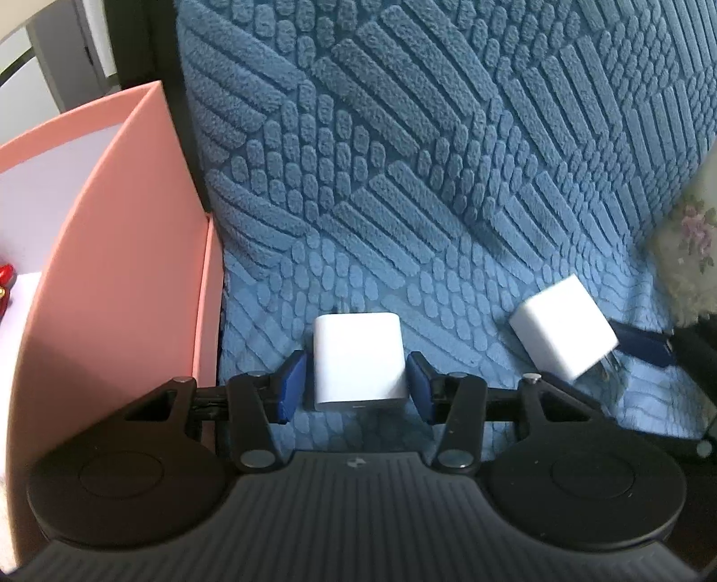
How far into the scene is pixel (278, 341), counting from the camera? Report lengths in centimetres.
16.8 cm, roughly.

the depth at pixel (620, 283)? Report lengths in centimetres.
About 20.1 cm.

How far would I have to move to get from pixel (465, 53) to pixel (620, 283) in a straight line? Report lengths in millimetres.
Estimated: 204 mm.

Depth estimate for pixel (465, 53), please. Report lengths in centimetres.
11.1 cm from the camera.

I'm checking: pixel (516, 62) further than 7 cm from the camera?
yes

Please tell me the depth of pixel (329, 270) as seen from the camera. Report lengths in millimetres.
Pixel (329, 270) sits about 187 mm away.

